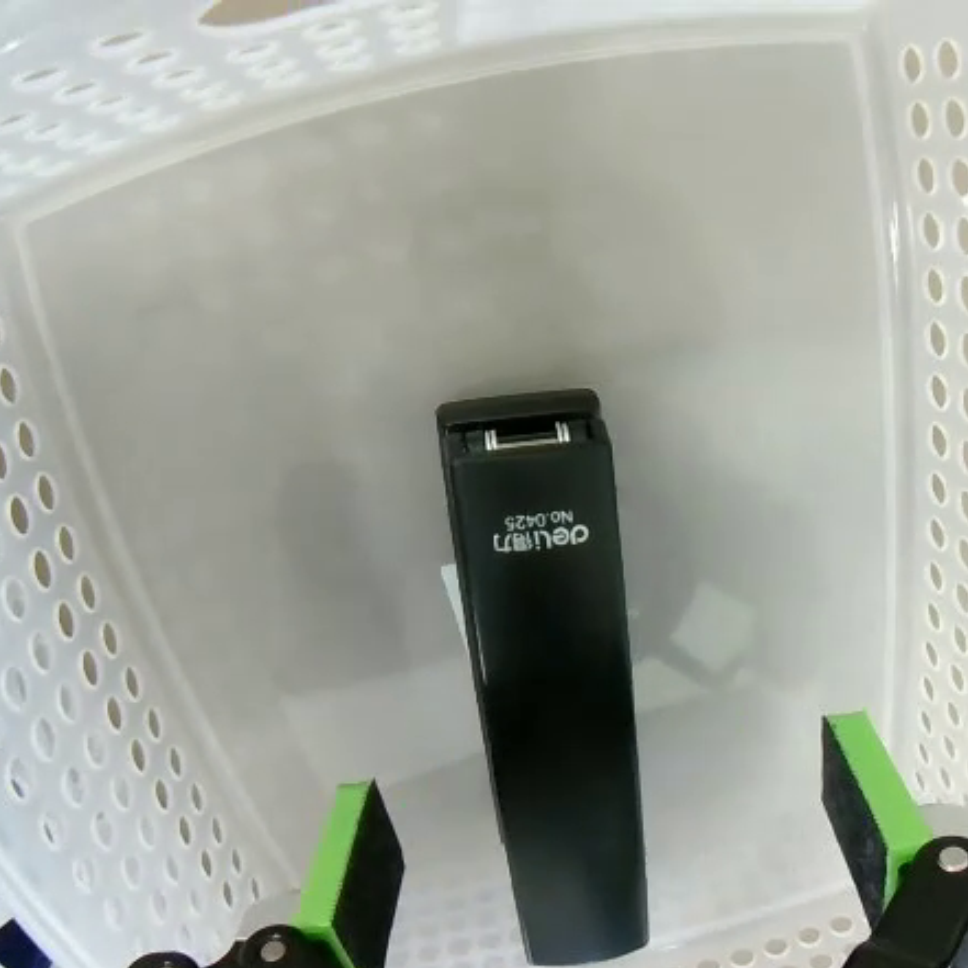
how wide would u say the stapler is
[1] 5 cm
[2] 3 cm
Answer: 2
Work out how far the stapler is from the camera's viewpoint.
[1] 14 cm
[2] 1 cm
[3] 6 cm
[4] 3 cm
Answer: 1
